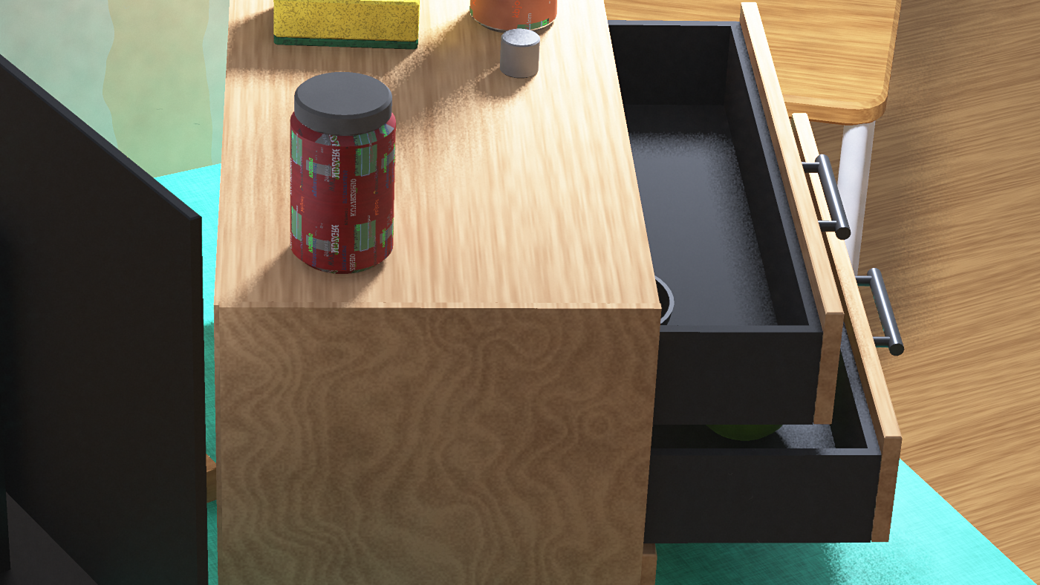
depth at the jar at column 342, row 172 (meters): 1.9
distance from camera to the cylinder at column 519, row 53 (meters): 2.2
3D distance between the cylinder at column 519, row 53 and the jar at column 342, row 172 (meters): 0.3
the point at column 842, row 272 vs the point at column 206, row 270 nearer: point at column 842, row 272
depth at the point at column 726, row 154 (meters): 2.3
